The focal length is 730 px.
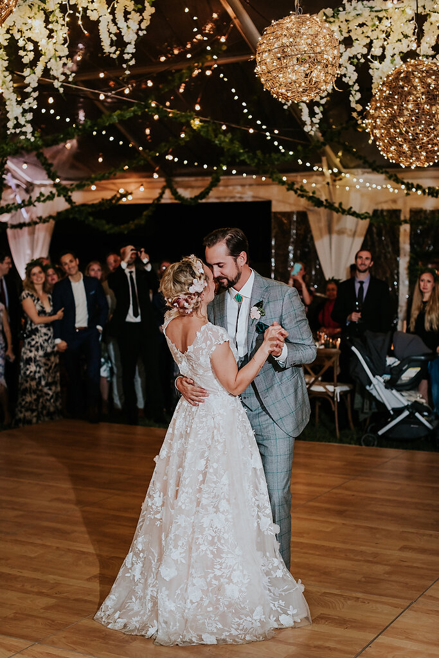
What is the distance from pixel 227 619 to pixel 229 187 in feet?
27.3

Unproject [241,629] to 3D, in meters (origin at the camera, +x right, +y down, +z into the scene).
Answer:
(0.08, 1.13, 2.76)

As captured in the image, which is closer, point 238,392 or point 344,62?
point 238,392

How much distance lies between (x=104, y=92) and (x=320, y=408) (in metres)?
4.22

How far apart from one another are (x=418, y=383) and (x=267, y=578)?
380 cm

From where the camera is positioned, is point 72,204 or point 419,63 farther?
point 72,204

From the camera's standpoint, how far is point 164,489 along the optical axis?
2.97 m

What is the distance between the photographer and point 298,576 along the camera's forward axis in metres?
3.54

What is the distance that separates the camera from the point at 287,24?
14.8ft

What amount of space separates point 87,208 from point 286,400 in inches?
231

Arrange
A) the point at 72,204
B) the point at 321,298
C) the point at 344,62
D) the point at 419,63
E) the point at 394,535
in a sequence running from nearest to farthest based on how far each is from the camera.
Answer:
the point at 394,535, the point at 419,63, the point at 344,62, the point at 72,204, the point at 321,298

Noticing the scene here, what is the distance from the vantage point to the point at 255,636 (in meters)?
2.80

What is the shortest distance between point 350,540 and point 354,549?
0.47 ft

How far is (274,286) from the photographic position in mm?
3135

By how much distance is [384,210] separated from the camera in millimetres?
9727

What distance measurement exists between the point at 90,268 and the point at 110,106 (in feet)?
6.73

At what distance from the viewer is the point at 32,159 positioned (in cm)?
1032

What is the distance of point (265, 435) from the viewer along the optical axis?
3113 mm

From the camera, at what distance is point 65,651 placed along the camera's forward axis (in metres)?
2.76

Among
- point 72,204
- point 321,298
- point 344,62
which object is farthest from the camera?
point 321,298

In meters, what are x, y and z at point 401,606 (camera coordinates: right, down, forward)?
(0.79, 1.20, 3.18)

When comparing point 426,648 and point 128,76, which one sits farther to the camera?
point 128,76

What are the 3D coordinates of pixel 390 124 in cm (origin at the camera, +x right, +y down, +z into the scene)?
(122, -146, 523)
